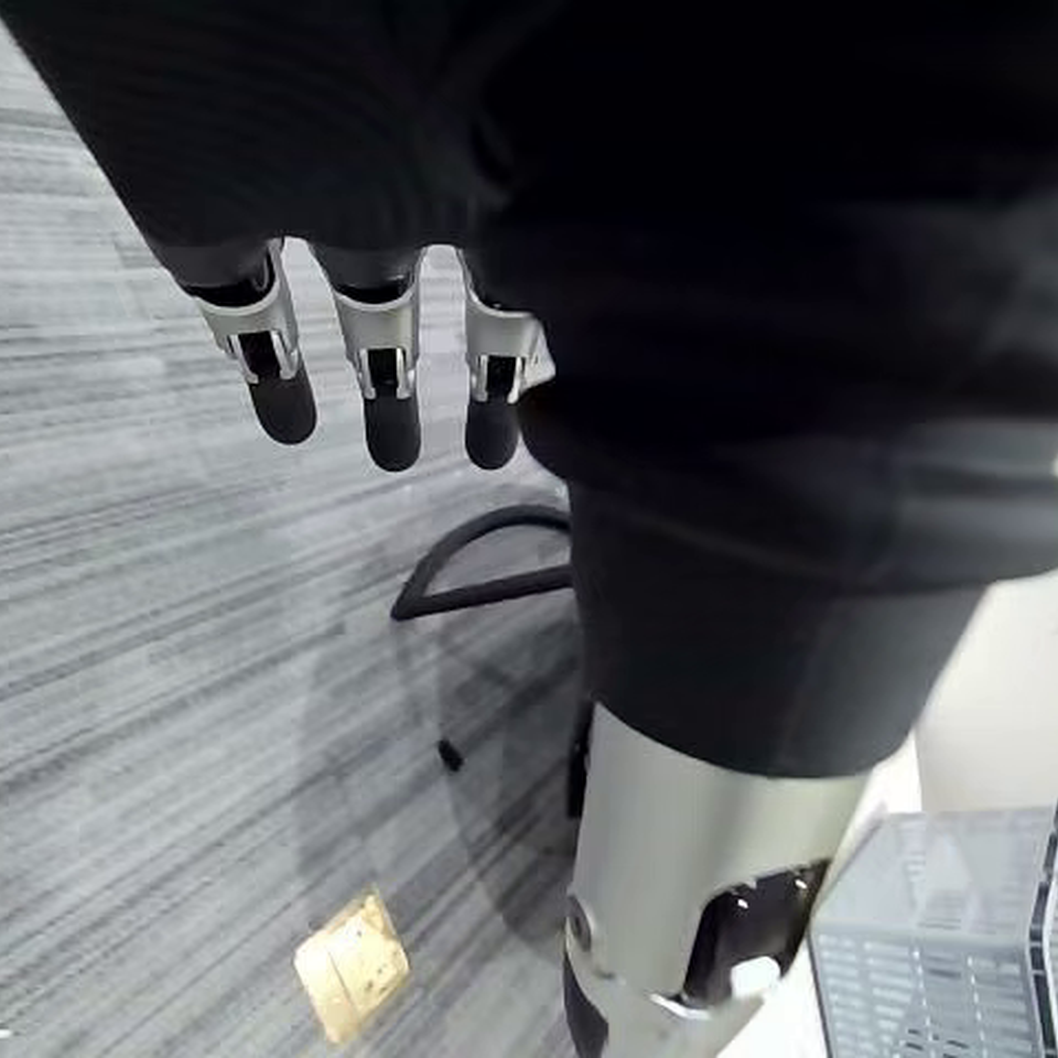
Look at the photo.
Prompt: How broad is the floor plate at pixel (349, 966)? Answer in cm. Round it. Format: JSON
Response: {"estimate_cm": 11}

Prompt: The basket at pixel (942, 940) is how far from the floor plate at pixel (349, 966)? Answer in cm. Round it. Format: JSON
Response: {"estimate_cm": 58}

Prompt: closer one? the floor plate at pixel (349, 966) / the basket at pixel (942, 940)
Format: JSON
Response: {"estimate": "basket"}

